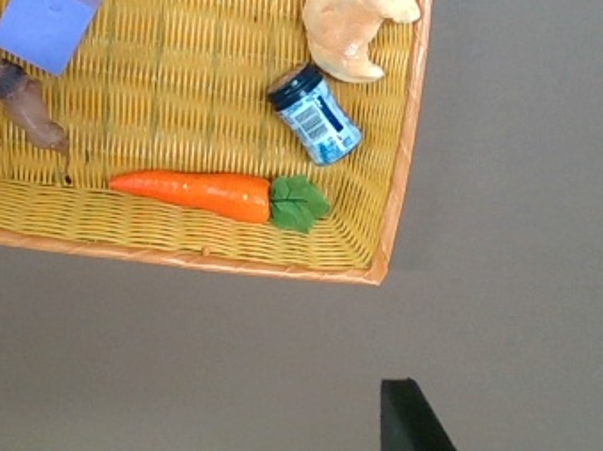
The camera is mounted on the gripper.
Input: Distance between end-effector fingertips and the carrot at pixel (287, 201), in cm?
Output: ~43.5 centimetres
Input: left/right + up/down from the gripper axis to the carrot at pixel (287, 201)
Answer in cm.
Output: right by 6.7 centimetres, down by 4.2 centimetres
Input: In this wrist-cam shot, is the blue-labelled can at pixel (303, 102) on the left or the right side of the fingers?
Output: right
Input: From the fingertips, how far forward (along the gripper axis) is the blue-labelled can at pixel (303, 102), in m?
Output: ~0.404 metres
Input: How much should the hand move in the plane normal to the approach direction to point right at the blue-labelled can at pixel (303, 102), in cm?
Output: right by 7.7 centimetres, up by 4.5 centimetres
